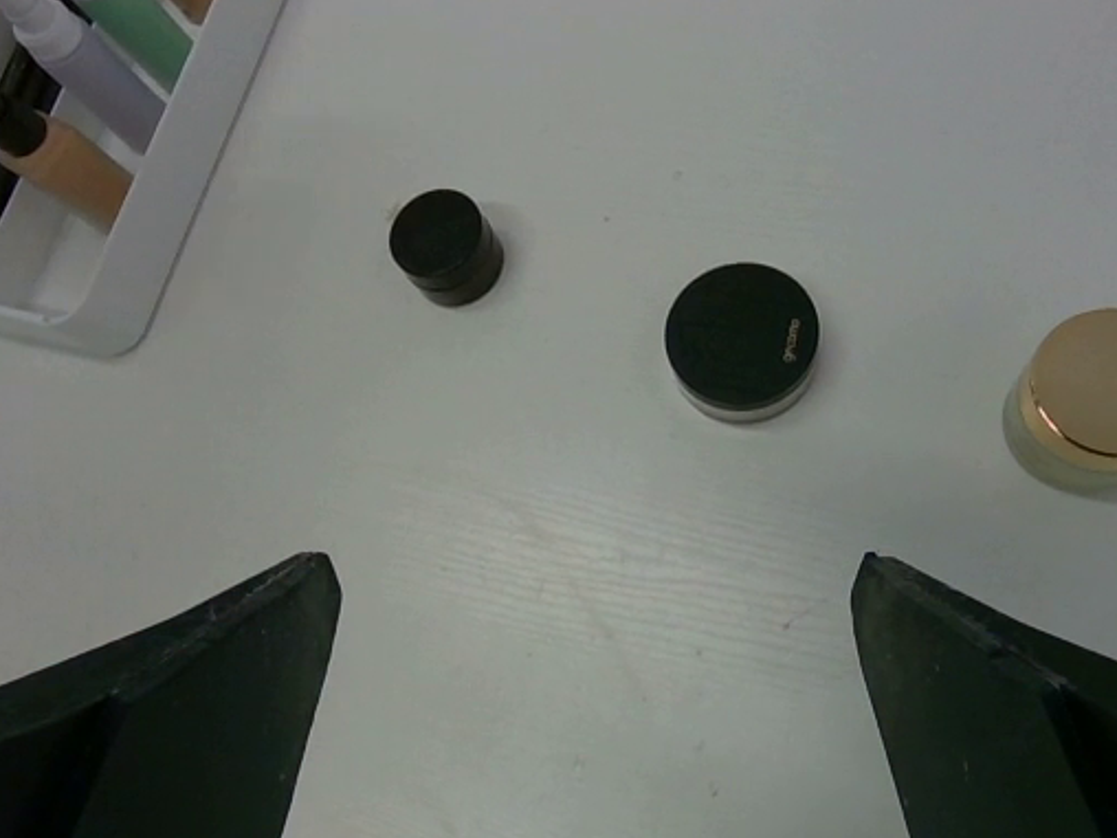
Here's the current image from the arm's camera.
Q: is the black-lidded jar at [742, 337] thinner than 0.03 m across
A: No
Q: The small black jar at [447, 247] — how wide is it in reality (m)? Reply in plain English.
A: Measured across, the small black jar at [447, 247] comes to 0.043 m.
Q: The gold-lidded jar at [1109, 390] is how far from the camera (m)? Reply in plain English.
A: The gold-lidded jar at [1109, 390] appears at a camera distance of 0.290 m.
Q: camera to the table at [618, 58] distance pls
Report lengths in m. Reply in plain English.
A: Measured from the camera, the table at [618, 58] is 0.429 m away.
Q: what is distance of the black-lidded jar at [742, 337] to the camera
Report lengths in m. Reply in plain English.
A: The camera is separated from the black-lidded jar at [742, 337] by 0.346 m.
